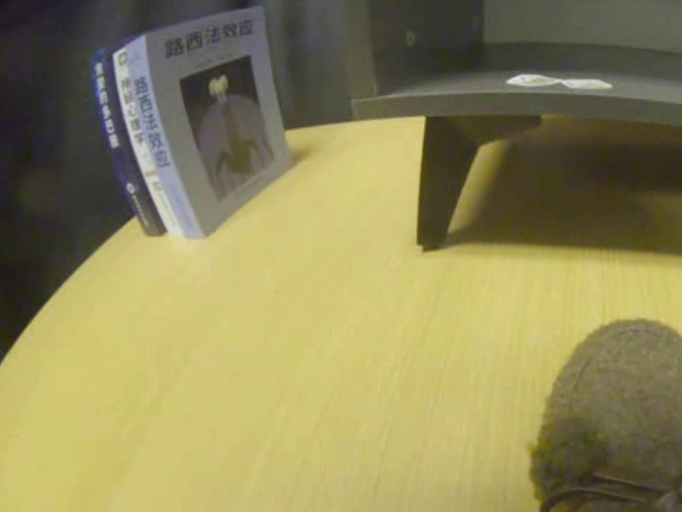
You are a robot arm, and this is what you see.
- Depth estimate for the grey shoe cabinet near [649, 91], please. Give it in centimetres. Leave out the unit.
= 20.7
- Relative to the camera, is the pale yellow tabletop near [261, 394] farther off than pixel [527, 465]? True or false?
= true
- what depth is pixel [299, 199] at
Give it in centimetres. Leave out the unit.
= 46.0
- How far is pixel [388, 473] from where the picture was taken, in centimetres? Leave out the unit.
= 19.1
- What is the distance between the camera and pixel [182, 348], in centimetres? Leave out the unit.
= 31.9
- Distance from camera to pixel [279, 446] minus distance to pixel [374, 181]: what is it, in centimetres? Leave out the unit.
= -23.1
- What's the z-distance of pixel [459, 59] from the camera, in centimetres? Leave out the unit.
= 33.8
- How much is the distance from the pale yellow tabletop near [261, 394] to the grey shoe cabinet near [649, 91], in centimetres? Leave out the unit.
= 28.5
